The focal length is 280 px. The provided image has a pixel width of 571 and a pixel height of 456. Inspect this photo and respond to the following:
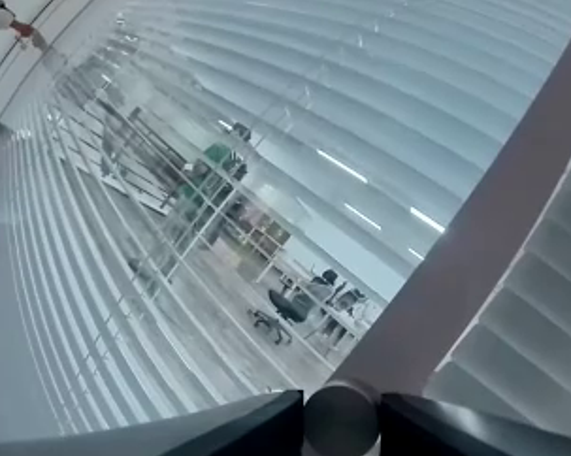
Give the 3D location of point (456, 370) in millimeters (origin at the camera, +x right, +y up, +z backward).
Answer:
(81, -69, -111)

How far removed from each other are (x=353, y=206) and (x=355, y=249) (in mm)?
29

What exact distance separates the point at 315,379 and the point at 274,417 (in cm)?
8.5

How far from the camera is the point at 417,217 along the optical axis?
6.17 inches

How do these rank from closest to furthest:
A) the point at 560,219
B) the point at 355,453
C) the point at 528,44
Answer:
the point at 355,453 < the point at 560,219 < the point at 528,44

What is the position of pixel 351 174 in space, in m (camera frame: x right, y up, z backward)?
(0.043, 0.036, -0.186)

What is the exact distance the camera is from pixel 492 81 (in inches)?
6.47

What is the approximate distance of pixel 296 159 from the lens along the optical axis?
21.1cm

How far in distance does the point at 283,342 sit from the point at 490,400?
12.2 centimetres

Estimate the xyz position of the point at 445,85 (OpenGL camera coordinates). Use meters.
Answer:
(0.113, 0.109, -0.180)

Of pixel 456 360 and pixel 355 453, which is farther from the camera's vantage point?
pixel 456 360

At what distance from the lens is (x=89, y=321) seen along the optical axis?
0.821 ft

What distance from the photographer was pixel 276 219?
201 mm

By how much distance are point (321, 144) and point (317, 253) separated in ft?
0.271

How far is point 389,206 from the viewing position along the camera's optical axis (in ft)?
0.548

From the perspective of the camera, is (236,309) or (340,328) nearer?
(340,328)

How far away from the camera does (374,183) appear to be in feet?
0.580

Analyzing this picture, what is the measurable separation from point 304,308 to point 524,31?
29.1 cm

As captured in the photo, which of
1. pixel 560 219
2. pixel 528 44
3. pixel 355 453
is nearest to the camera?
pixel 355 453

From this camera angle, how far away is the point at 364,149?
7.42 inches

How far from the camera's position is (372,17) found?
237mm

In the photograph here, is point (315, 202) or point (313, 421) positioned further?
point (315, 202)

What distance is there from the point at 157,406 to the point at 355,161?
0.234 metres
